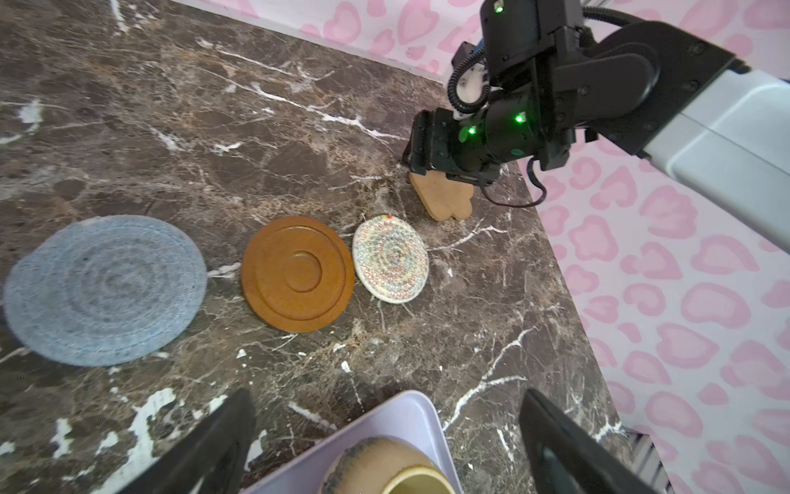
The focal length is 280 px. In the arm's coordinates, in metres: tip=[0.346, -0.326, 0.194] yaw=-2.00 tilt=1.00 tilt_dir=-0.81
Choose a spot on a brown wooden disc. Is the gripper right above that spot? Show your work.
Brown wooden disc: at (297, 264)
Spot straight below the gripper: (273, 393)
Error right in the image: about 0.004 m
Error up in the image: about 0.107 m
Image right, in the arm's axes = (cos(yaw), sin(yaw)) = (cos(-2.00), sin(-2.00)) = (-0.416, -0.909)
Image up, in the arm's axes = (-sin(yaw), cos(yaw)) = (0.909, -0.416)
Move = error right * image right + error up * image up = 0.004 * (-0.416, -0.909) + 0.107 * (0.909, -0.416) = (0.096, -0.048) m
Target = tip + move = (0.346, -0.326) + (0.096, -0.048) = (0.442, -0.374) m
Distance to move = sqrt(0.096^2 + (-0.048)^2) = 0.107 m
Lined up (within 0.02 m)? 0.107 >= 0.02, so no
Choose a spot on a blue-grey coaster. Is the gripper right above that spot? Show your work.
Blue-grey coaster: at (105, 292)
Spot straight below the gripper: (273, 393)
Error right in the image: about -0.127 m
Error up in the image: about 0.063 m
Image right, in the arm's axes = (cos(yaw), sin(yaw)) = (cos(-2.00), sin(-2.00)) = (-0.416, -0.909)
Image up, in the arm's axes = (-sin(yaw), cos(yaw)) = (0.909, -0.416)
Move = error right * image right + error up * image up = -0.127 * (-0.416, -0.909) + 0.063 * (0.909, -0.416) = (0.110, 0.089) m
Target = tip + move = (0.346, -0.326) + (0.110, 0.089) = (0.456, -0.237) m
Distance to move = sqrt(0.110^2 + 0.089^2) = 0.141 m
Lined up (within 0.02 m)? 0.141 >= 0.02, so no
